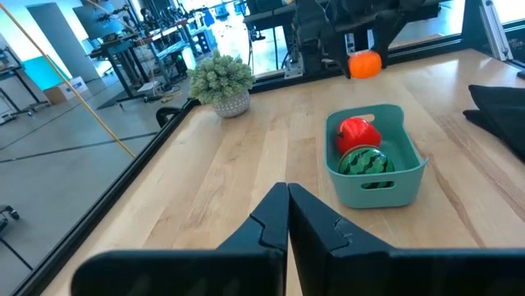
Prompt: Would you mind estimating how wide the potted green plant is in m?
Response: 0.134 meters.

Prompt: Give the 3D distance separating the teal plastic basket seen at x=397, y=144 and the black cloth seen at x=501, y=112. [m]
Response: 0.135 meters.

